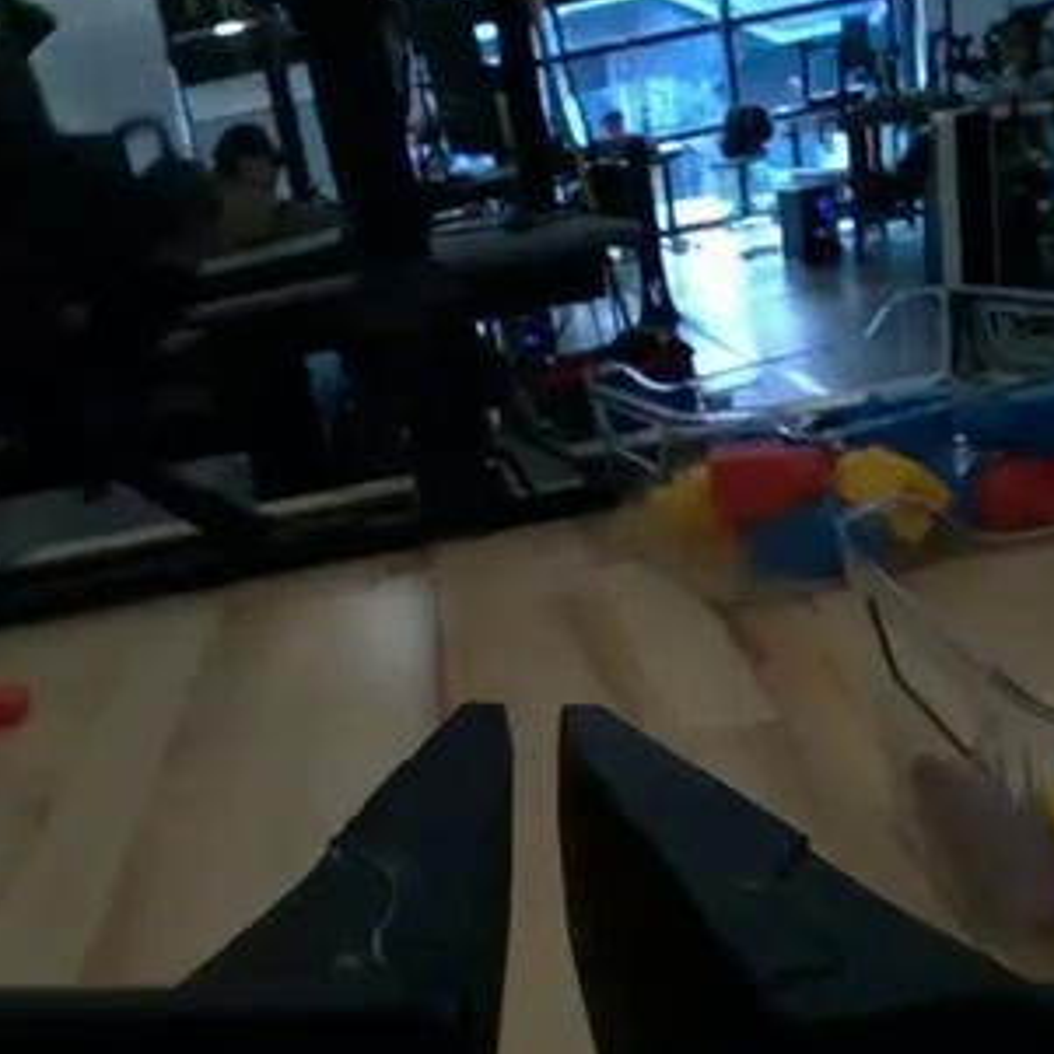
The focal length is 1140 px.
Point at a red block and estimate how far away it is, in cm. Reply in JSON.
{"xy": [765, 477], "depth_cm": 59.1}
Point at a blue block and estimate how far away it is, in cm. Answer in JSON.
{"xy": [789, 544], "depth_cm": 59.5}
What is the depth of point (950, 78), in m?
4.087
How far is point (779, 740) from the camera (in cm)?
45.3
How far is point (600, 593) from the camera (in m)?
0.630
